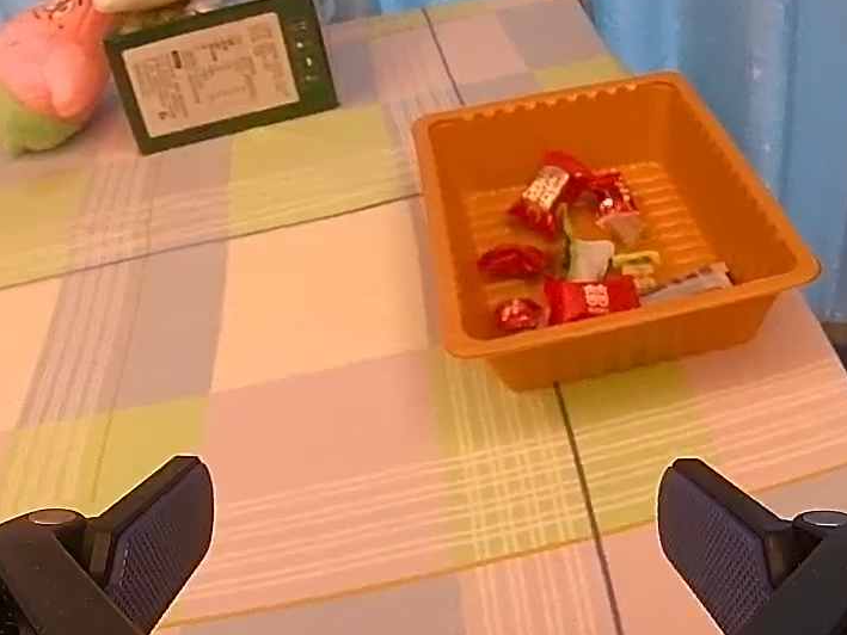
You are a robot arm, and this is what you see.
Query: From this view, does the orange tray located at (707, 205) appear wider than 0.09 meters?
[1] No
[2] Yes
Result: 2
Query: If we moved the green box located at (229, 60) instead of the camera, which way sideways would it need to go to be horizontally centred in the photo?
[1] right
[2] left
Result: 1
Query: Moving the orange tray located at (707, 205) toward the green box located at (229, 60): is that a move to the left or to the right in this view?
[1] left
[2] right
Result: 1
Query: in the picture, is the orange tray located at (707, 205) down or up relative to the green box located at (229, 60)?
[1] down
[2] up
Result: 1
